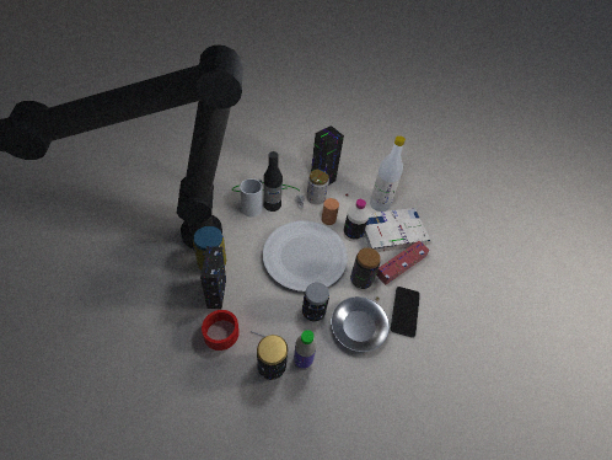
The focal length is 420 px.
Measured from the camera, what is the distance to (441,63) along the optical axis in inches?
83.83

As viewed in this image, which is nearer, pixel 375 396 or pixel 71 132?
pixel 71 132

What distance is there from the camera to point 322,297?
3.658 feet

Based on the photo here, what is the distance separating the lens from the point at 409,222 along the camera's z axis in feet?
4.591

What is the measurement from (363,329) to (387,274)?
182 mm

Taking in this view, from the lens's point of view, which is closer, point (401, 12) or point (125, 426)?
point (125, 426)

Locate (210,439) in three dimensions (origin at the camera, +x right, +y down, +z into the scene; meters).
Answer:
(-0.215, 0.477, 0.997)

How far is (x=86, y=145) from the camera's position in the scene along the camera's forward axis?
154.8 cm

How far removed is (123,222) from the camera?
1353mm

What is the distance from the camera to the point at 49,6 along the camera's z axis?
213.6 centimetres

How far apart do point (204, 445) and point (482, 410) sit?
685 mm

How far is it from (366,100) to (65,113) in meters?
1.270

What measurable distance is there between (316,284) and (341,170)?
582mm

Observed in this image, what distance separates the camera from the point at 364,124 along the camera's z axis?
1.753 metres

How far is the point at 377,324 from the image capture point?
1.188 meters

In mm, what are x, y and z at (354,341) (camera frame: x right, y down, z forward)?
(134, 304, 1155)

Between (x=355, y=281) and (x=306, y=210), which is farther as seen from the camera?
(x=306, y=210)
